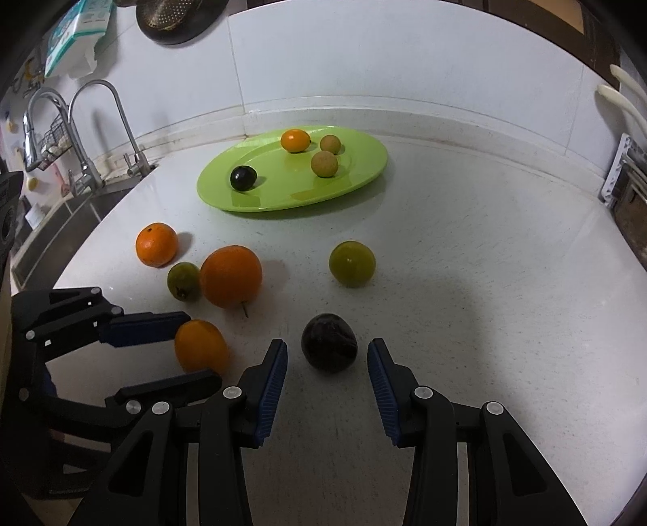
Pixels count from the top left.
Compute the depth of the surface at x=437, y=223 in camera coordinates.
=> Roughly 19.9 centimeters.
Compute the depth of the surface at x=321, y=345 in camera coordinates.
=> Roughly 11.6 centimeters.
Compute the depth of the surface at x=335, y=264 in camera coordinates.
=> Roughly 15.5 centimeters.
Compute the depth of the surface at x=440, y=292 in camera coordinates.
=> Roughly 15.5 centimeters.
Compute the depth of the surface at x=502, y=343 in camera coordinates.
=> Roughly 12.6 centimeters.
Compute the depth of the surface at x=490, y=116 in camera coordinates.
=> Roughly 26.7 centimeters.
